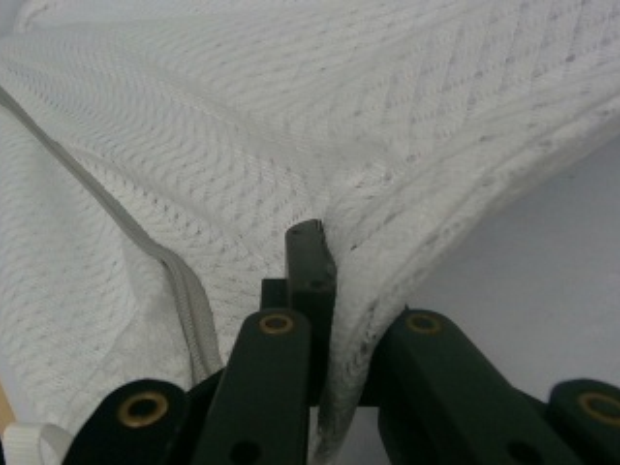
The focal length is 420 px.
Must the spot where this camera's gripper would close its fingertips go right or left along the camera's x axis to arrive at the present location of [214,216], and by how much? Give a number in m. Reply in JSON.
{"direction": "left", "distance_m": 0.039}

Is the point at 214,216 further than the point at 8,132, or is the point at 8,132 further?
the point at 8,132

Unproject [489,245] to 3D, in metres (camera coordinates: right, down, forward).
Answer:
(0.054, 0.004, 0.130)

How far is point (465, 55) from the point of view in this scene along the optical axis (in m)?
0.132

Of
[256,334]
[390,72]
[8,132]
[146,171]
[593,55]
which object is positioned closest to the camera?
[256,334]

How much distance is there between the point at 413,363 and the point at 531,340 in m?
0.072

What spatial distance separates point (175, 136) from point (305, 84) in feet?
0.204

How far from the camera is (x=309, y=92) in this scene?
167 mm

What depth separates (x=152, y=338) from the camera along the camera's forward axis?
0.138 metres

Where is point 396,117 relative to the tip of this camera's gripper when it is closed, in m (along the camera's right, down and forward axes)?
(0.024, -0.043, 0.021)

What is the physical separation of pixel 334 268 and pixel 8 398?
18.2 cm

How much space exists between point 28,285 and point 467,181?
196mm

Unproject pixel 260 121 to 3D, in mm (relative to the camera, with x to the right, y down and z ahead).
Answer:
(-20, -44, 167)

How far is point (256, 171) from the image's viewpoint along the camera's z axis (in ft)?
0.529

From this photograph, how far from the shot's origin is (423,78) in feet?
0.448

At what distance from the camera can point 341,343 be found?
0.259 feet

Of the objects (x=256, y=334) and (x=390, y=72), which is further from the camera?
(x=390, y=72)

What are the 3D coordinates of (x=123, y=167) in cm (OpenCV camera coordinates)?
(-8.7, -3.0, 19.0)

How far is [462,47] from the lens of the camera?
0.443 ft

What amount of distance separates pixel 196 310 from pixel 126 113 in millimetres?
122

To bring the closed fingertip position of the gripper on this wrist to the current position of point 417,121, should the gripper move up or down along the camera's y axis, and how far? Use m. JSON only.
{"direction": "up", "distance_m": 0.040}

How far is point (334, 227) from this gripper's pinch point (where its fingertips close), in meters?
0.013

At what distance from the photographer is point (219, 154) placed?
171 mm

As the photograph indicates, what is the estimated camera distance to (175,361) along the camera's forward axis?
0.129 m

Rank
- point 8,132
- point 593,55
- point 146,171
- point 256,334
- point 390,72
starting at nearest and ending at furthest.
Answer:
point 256,334, point 593,55, point 390,72, point 146,171, point 8,132

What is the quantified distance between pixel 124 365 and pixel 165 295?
2.7cm

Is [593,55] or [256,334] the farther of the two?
[593,55]
